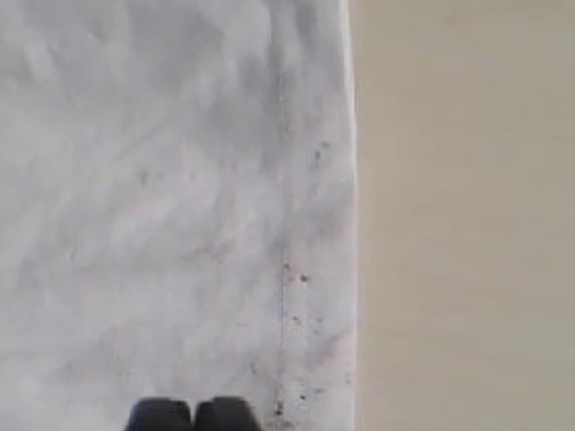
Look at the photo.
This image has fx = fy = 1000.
The camera sees point (529, 367) at a depth of 266 mm.
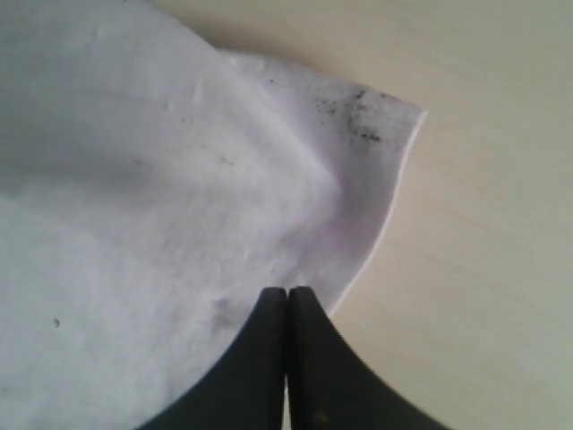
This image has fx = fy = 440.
The camera sees point (481, 396) at a depth of 170 mm.
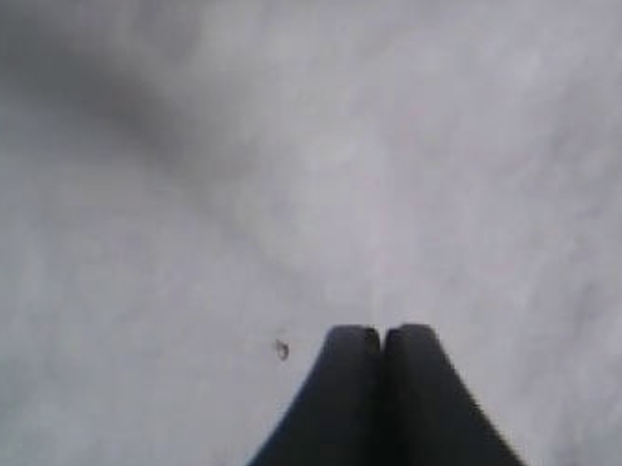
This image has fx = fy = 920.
The camera sees point (181, 211) at a depth of 173 mm.
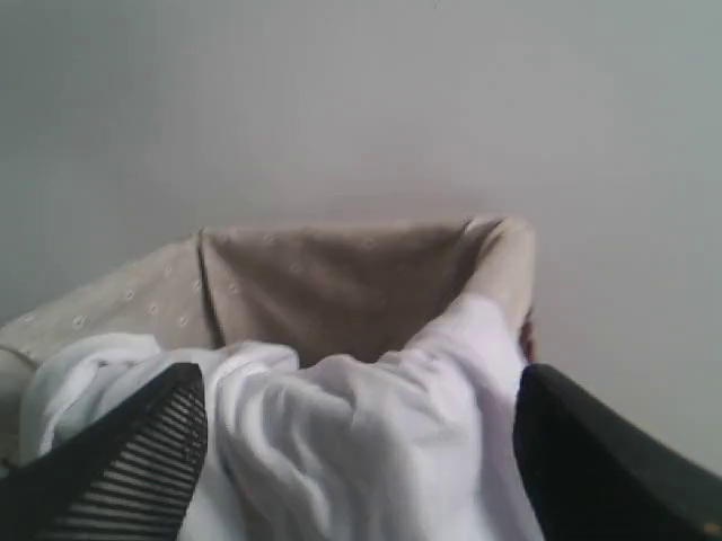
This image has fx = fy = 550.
The camera sees point (112, 499) at a depth of 78 mm.
